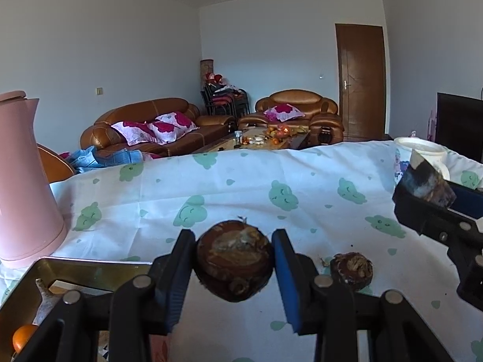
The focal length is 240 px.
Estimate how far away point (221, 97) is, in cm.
391.1
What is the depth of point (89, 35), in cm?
213.2
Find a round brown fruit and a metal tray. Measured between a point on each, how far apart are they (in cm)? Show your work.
Round brown fruit: at (234, 263), depth ≈ 9.7 cm
Metal tray: at (105, 279), depth ≈ 19.4 cm
Difference across the image ≈ 14.0 cm
Depth difference = 19.4 - 9.7 = 9.7 cm
Distance = √(difference across the image² + depth difference²) = √(14.0² + 9.7²) = 17.0 cm
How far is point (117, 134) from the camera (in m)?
2.258
